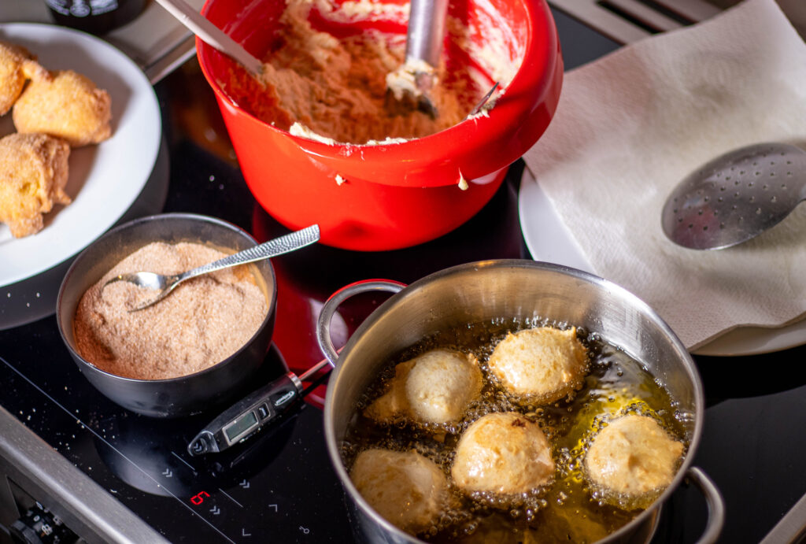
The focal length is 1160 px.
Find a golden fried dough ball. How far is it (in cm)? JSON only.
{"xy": [430, 388], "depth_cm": 62.7}
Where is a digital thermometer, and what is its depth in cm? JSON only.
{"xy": [253, 412], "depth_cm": 65.5}
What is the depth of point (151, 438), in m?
0.668
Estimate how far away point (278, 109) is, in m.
0.741
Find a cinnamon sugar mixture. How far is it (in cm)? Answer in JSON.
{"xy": [171, 318], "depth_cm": 67.6}
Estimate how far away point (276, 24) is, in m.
0.772
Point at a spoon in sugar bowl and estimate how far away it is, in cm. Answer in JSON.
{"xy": [221, 264], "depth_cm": 68.4}
